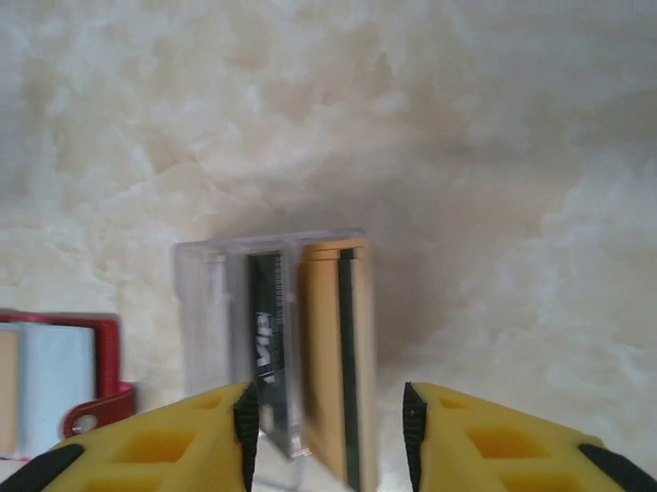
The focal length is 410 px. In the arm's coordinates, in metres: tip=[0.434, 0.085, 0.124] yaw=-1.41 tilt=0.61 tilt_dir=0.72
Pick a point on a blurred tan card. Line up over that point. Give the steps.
Blurred tan card: at (327, 349)
Spot straight below the gripper: (409, 334)
Gap right in the image ≈ -0.023 m
Gap up in the image ≈ 0.001 m
Image right, in the arm's axes = (cos(yaw), sin(yaw)) = (cos(-1.41), sin(-1.41)) = (0.160, -0.987)
Image up, in the arm's axes = (-sin(yaw), cos(yaw)) = (0.987, 0.160)
Move = gap right × image right + gap up × image up = -0.023 × (0.160, -0.987) + 0.001 × (0.987, 0.160) = (-0.003, 0.023) m
Goal = tip + move = (0.434, 0.085) + (-0.003, 0.023) = (0.431, 0.108) m
Distance to move = √((-0.003)² + 0.023²) = 0.023 m
Lined up before the move (within 0.02 m)? 0.023 ≥ 0.02, so no
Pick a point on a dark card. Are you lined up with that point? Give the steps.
Dark card: at (266, 328)
Spot straight below the gripper: (409, 334)
Gap right in the image ≈ -0.056 m
Gap up in the image ≈ 0.006 m
Image right, in the arm's axes = (cos(yaw), sin(yaw)) = (cos(-1.41), sin(-1.41)) = (0.160, -0.987)
Image up, in the arm's axes = (-sin(yaw), cos(yaw)) = (0.987, 0.160)
Move = gap right × image right + gap up × image up = -0.056 × (0.160, -0.987) + 0.006 × (0.987, 0.160) = (-0.003, 0.056) m
Goal = tip + move = (0.434, 0.085) + (-0.003, 0.056) = (0.431, 0.141) m
Distance to move = √((-0.003)² + 0.056²) = 0.056 m
Lined up (within 0.02 m)? 0.056 ≥ 0.02, so no
